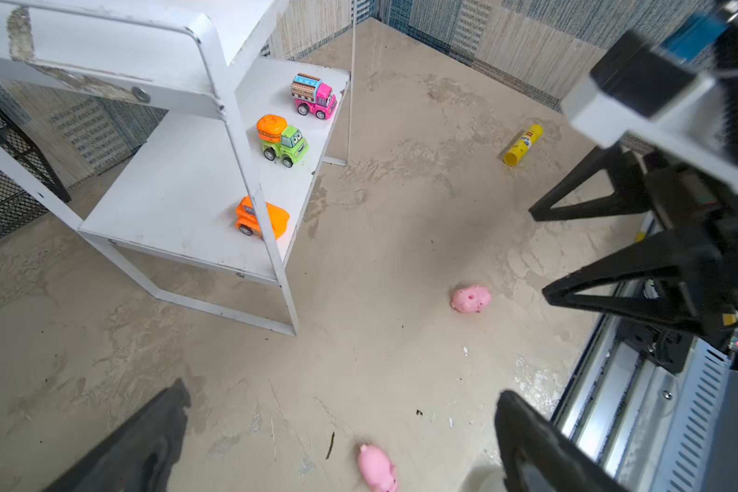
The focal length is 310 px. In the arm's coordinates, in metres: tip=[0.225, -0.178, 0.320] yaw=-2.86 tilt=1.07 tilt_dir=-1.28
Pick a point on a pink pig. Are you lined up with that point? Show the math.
Pink pig: pixel (378, 470)
Where the gripper would land if it went straight down: (341, 446)
Gap right in the picture ~ 0.038 m
Gap up in the picture ~ -0.020 m
Picture right, in the arm's axes = (cos(yaw), sin(yaw)) = (cos(-2.86), sin(-2.86)) = (-0.961, -0.278)
Picture up, in the arm's axes = (-sin(yaw), cos(yaw)) = (0.278, -0.961)
Move = gap right * picture right + gap up * picture up = 0.038 * (-0.961, -0.278) + (-0.020) * (0.278, -0.961) = (-0.042, 0.009) m
New position = tip + move = (0.225, -0.178) + (-0.042, 0.009) = (0.183, -0.169) m
Distance to move = sqrt((-0.042)**2 + 0.009**2) = 0.043 m
Lined up (within 0.02 m)? 0.043 >= 0.02, so no
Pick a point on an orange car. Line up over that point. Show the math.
Orange car: pixel (247, 229)
Where the gripper would land if it went straight down: (341, 446)
Gap right in the picture ~ -0.083 m
Gap up in the picture ~ 0.151 m
Picture right, in the arm's axes = (cos(yaw), sin(yaw)) = (cos(-2.86), sin(-2.86)) = (-0.961, -0.278)
Picture up, in the arm's axes = (-sin(yaw), cos(yaw)) = (0.278, -0.961)
Move = gap right * picture right + gap up * picture up = -0.083 * (-0.961, -0.278) + 0.151 * (0.278, -0.961) = (0.122, -0.122) m
New position = tip + move = (0.225, -0.178) + (0.122, -0.122) = (0.347, -0.300) m
Distance to move = sqrt(0.122**2 + (-0.122)**2) = 0.173 m
Lined up already (within 0.02 m)? 0.173 >= 0.02, so no
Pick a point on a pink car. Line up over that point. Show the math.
Pink car: pixel (316, 100)
Where the gripper would land if it went straight down: (341, 446)
Gap right in the picture ~ -0.025 m
Gap up in the picture ~ 0.303 m
Picture right, in the arm's axes = (cos(yaw), sin(yaw)) = (cos(-2.86), sin(-2.86)) = (-0.961, -0.278)
Picture up, in the arm's axes = (-sin(yaw), cos(yaw)) = (0.278, -0.961)
Move = gap right * picture right + gap up * picture up = -0.025 * (-0.961, -0.278) + 0.303 * (0.278, -0.961) = (0.108, -0.284) m
New position = tip + move = (0.225, -0.178) + (0.108, -0.284) = (0.333, -0.462) m
Distance to move = sqrt(0.108**2 + (-0.284)**2) = 0.304 m
Lined up already (within 0.02 m)? 0.304 >= 0.02, so no
